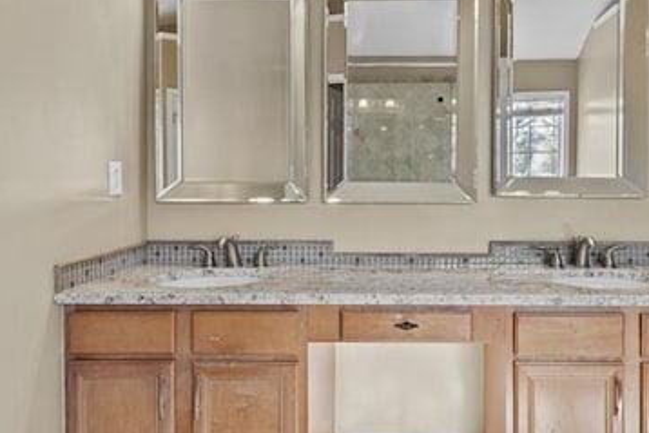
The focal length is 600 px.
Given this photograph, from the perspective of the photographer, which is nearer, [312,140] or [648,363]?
[648,363]

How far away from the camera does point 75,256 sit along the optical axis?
6.99 feet

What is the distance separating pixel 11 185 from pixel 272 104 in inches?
41.2

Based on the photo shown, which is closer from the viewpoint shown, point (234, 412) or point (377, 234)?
point (234, 412)

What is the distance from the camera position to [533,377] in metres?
1.86

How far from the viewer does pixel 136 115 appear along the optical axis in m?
2.53

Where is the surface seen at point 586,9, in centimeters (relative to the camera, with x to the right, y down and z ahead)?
(108, -85, 228)

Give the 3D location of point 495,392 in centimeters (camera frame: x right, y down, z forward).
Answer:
(61, 61, 208)

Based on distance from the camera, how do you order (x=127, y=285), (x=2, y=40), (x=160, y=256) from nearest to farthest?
(x=2, y=40)
(x=127, y=285)
(x=160, y=256)

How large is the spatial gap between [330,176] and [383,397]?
0.95m

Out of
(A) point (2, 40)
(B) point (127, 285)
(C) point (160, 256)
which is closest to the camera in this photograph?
(A) point (2, 40)

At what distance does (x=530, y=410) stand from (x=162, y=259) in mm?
1588

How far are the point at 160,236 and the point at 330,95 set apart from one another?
3.08ft

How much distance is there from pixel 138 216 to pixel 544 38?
1.83 m

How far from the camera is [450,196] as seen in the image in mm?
2431

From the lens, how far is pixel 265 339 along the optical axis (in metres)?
1.98

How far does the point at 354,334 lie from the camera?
197 cm

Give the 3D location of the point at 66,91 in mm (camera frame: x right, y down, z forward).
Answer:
(-820, -409, 2015)

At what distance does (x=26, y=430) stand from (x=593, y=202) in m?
2.12

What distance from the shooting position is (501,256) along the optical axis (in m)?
2.43

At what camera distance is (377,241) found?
2.53 meters

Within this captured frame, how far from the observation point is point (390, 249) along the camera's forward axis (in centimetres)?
253

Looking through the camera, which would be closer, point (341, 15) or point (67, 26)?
point (67, 26)
